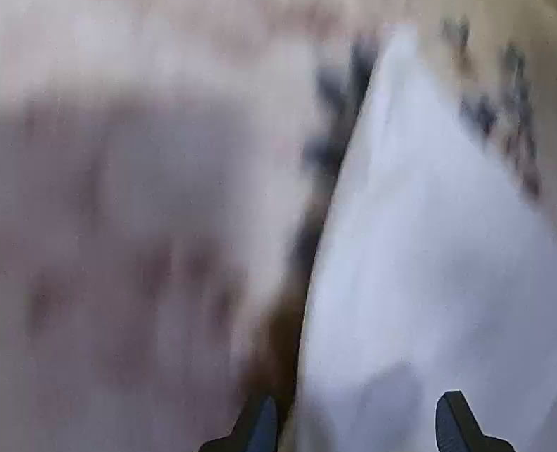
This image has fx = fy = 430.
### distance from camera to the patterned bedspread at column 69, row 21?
The depth is 11.5cm.

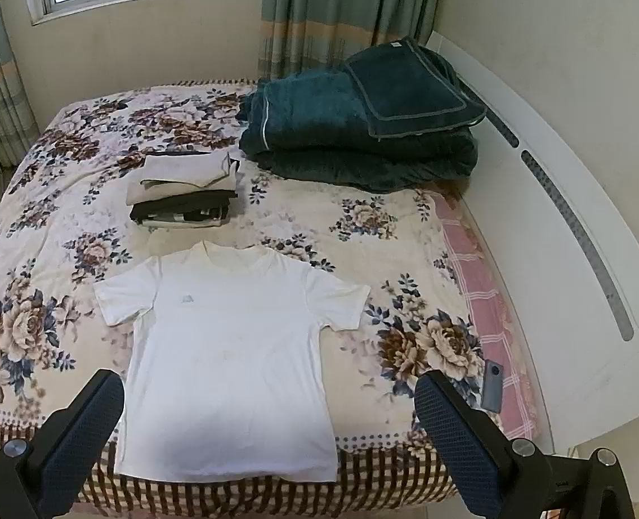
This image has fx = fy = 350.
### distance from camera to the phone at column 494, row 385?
The depth is 79.4cm.

